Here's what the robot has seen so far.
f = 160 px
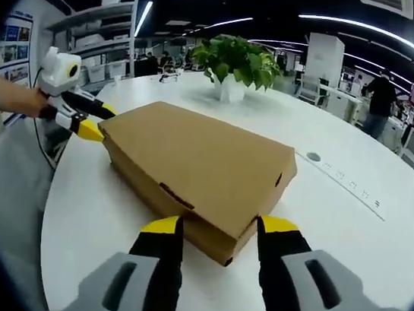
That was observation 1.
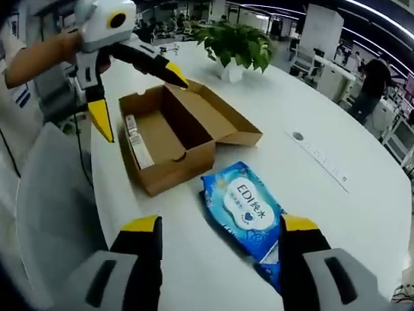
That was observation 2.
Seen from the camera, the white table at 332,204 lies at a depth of 11.8 inches.
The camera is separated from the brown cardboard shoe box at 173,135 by 17.0 inches.
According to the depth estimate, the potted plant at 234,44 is 21.4 inches from the camera.
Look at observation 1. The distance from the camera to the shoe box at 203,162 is 6.3 inches.
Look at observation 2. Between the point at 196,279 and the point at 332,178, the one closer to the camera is the point at 196,279.
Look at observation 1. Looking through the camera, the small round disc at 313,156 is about 13.4 inches away.
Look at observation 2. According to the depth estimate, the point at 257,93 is 25.3 inches from the camera.
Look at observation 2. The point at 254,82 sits 28.5 inches from the camera.
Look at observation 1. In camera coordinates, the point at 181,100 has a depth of 26.5 inches.
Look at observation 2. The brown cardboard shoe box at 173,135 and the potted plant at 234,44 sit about 18.3 inches from each other.
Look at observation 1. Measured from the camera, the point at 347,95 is 75.3 inches away.
